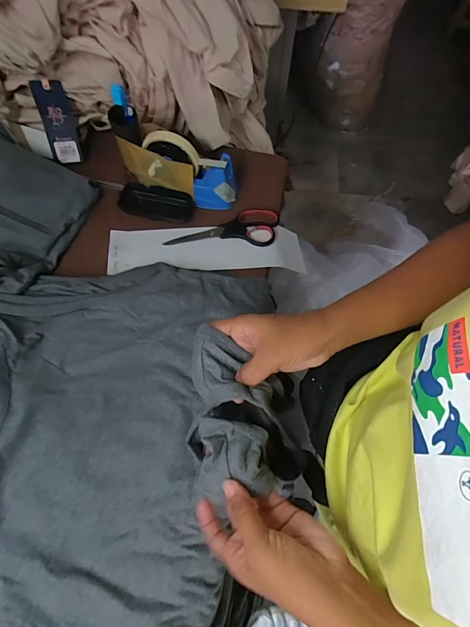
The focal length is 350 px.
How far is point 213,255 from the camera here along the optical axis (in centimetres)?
54.3

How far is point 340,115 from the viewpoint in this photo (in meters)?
1.639

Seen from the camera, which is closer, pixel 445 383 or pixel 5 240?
pixel 445 383

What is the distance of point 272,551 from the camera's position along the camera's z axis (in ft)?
0.830

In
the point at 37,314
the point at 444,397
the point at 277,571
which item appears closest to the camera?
the point at 444,397

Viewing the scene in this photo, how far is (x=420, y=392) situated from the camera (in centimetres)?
21.4

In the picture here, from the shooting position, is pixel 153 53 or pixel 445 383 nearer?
pixel 445 383

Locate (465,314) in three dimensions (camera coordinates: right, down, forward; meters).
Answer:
(0.136, 0.001, 0.205)

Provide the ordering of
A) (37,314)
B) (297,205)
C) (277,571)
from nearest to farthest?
1. (277,571)
2. (37,314)
3. (297,205)

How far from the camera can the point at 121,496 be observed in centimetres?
39.8

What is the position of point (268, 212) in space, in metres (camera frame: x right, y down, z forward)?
(0.053, -0.163, 0.559)

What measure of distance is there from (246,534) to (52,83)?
0.644 m

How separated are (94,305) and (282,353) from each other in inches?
11.74

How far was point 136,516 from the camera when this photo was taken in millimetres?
391

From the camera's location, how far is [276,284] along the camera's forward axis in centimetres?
75.1

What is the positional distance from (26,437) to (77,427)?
5.5cm

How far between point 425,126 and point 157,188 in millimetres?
1702

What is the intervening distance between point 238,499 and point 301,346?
13.7 centimetres

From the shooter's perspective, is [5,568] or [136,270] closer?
[5,568]

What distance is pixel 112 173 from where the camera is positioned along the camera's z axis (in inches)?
24.33

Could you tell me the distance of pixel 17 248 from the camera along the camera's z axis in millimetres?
511

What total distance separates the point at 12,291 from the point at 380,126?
1.809 metres

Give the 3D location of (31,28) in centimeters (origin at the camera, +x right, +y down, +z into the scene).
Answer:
(-25.0, -34.9, 42.7)
